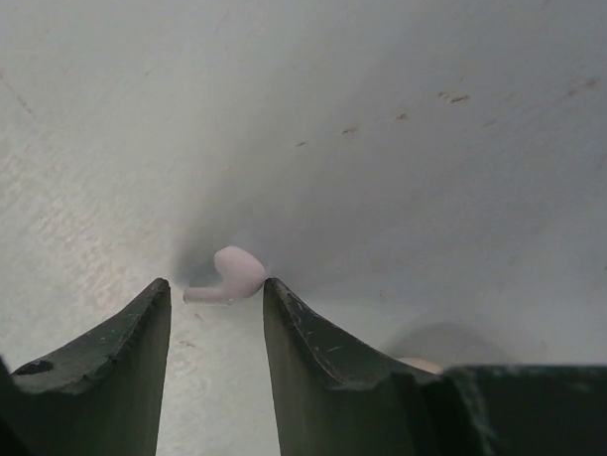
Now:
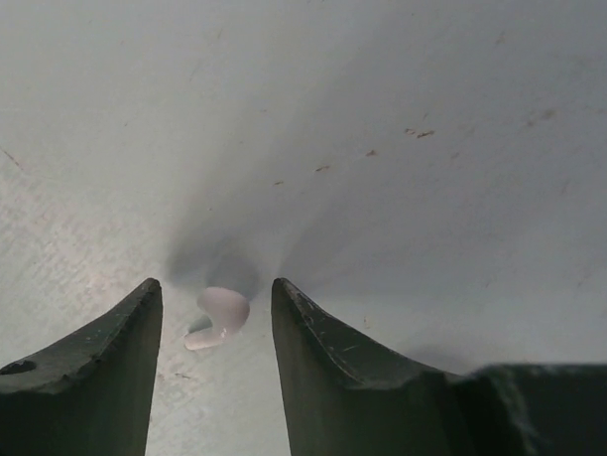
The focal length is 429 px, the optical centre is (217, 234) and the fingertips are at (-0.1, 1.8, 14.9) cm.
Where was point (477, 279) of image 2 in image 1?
[500, 256]
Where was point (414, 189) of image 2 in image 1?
[442, 157]
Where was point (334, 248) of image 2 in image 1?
[354, 216]
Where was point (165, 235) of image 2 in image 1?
[178, 194]
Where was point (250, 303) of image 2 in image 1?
[264, 268]
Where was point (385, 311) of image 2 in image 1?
[402, 286]
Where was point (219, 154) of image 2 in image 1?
[242, 109]
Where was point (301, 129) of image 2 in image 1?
[330, 87]
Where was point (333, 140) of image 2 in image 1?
[363, 100]
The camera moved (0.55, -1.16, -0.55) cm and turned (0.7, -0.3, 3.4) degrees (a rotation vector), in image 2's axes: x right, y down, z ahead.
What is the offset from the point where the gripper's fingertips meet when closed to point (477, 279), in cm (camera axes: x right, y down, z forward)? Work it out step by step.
Same point in image 1: (500, 256)
Lens distortion: small
Corrected for the turn = (500, 256) rotated by (-0.7, 0.3, -3.4) degrees = (504, 244)
Disparity in y = 244 − 279 = -35 px
Pixels from centre = 244 − 234 = 10 px
Depth = (focal length × move down − pixels from centre × move ahead) / disparity = (429 × (-1.16) − 10 × (-0.55)) / (-35) = (-497.64 − (-5.5)) / (-35) = -492.14 / (-35) = 14.1 cm
Right of the camera ≈ 8.7 cm
Down from the camera ≈ 1.5 cm
From the fingertips = (right, down, depth) − fingertips = (8.7, 1.5, 14.1) − (-0.1, 1.8, 14.9) = (8.8, -0.3, -0.8) cm
Is that point where the fingertips would close? no
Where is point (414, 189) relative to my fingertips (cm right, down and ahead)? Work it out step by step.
Same point in image 1: (442, 157)
Lens distortion: small
Corrected for the turn = (442, 157) rotated by (-0.7, 0.3, -3.4) degrees = (440, 149)
Disparity in y = 149 − 189 = -40 px
Pixels from centre = 149 − 234 = -85 px
Depth = (focal length × move down − pixels from centre × move ahead) / disparity = (429 × (-1.16) − (-85) × (-0.55)) / (-40) = (-497.64 − 46.75) / (-40) = -544.39 / (-40) = 13.6 cm
Right of the camera = (x − centre x) × depth / focal length = (414 − 217) × 13.6 / 429 = 6.2 cm
Down from the camera = (y − centre y) × depth / focal length = (189 − 234) × 13.6 / 429 = -1.4 cm
From the fingertips = (right, down, depth) − fingertips = (6.2, -1.4, 13.6) − (-0.1, 1.8, 14.9) = (6.3, -3.2, -1.3) cm
Is that point where the fingertips would close? no
